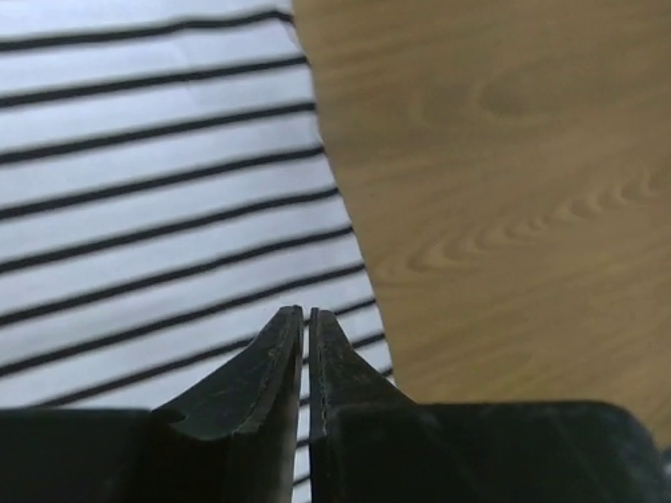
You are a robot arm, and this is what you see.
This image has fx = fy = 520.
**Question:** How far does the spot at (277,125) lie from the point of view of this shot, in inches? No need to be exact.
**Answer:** 9 inches.

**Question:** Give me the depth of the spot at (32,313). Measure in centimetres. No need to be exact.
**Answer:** 19 centimetres.

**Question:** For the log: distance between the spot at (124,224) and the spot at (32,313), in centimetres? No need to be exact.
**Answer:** 5 centimetres.

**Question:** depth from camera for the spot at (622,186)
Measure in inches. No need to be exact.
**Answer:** 12 inches.

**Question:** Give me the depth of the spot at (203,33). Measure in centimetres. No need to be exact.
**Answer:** 20 centimetres.

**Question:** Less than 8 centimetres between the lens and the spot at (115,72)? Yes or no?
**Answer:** No.

